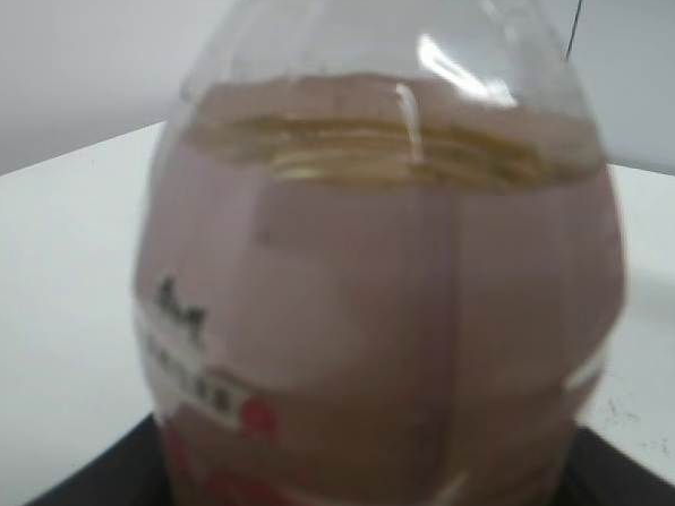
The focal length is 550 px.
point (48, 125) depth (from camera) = 0.490 m
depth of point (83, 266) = 0.298 m
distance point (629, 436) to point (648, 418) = 0.017 m
